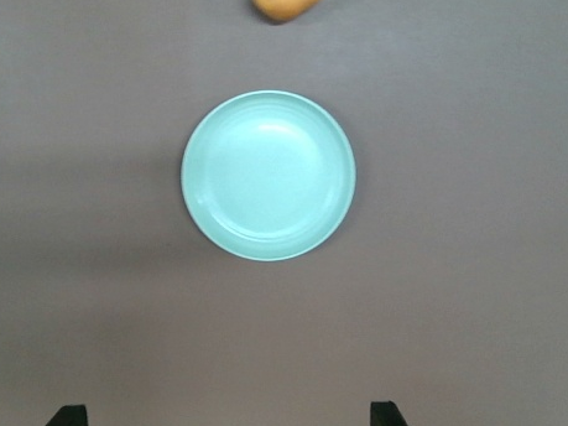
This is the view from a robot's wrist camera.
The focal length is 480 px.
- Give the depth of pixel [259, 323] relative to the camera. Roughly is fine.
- 62 centimetres
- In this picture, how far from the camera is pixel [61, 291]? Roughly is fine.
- 59 centimetres
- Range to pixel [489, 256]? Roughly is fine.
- 61 centimetres
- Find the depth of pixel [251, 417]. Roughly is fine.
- 65 centimetres
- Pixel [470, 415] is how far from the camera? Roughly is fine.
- 67 centimetres
